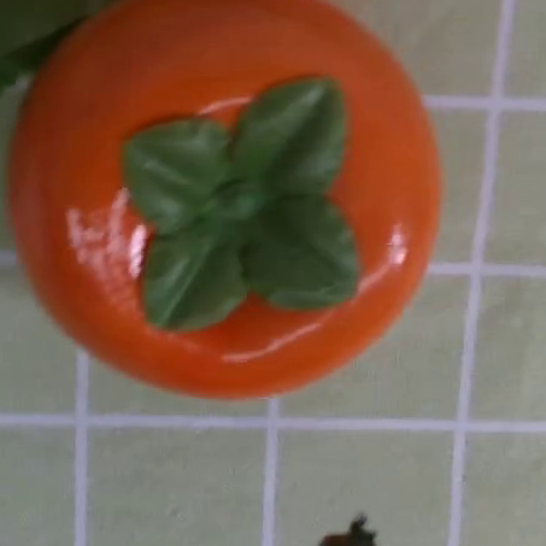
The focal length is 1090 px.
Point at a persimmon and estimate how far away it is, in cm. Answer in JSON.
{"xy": [198, 43], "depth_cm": 20.2}
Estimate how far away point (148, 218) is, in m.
0.205
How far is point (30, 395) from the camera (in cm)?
27.2
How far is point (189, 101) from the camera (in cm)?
20.1
